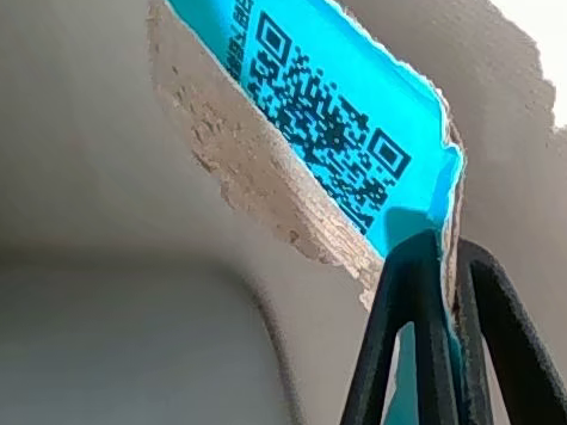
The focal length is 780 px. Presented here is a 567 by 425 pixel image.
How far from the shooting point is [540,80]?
172mm

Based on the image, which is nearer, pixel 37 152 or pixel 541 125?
pixel 541 125

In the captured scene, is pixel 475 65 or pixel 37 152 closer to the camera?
pixel 475 65

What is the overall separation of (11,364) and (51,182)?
0.133m

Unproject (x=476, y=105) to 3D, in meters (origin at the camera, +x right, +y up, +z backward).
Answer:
(0.046, 0.025, -0.184)

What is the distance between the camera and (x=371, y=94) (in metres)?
0.121

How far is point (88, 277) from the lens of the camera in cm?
29.5

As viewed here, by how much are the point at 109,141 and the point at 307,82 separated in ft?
0.572

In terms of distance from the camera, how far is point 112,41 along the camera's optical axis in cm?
27.6

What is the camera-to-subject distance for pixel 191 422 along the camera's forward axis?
0.223 metres

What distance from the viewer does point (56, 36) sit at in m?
0.300

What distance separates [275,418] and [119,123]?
0.117 meters

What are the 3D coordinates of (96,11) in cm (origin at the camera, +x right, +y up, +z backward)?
(-6.2, 6.7, -28.0)

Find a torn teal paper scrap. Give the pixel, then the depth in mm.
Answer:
[312, 91], 132 mm

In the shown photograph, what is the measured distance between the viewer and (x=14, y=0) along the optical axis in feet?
1.032

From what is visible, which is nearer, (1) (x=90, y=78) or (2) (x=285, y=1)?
(2) (x=285, y=1)

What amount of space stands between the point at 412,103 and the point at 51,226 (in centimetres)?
24.8

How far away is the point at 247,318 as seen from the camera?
0.815ft
